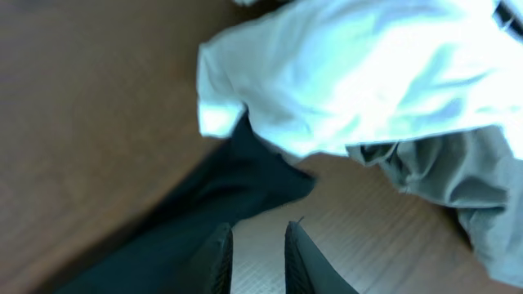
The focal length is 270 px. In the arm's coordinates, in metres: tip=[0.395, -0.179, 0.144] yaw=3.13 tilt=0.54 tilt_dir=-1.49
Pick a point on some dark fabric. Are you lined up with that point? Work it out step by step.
Dark fabric: pixel (243, 182)
Going straight down, the gripper lands at: (268, 201)
Gap right in the image: about -0.023 m
Gap up in the image: about 0.017 m
Image right, in the arm's axes = (cos(yaw), sin(yaw)) = (cos(3.13), sin(3.13)) = (-1.000, 0.012)
Image up, in the arm's axes = (-sin(yaw), cos(yaw)) = (-0.012, -1.000)
Move = gap right * image right + gap up * image up = -0.023 * (-1.000, 0.012) + 0.017 * (-0.012, -1.000) = (0.023, -0.017) m
Target = tip + move = (0.395, -0.179) + (0.023, -0.017) = (0.418, -0.196) m
Length of the move = sqrt(0.023^2 + (-0.017)^2) = 0.029 m
Lined up (within 0.02 m)? 0.029 >= 0.02, so no
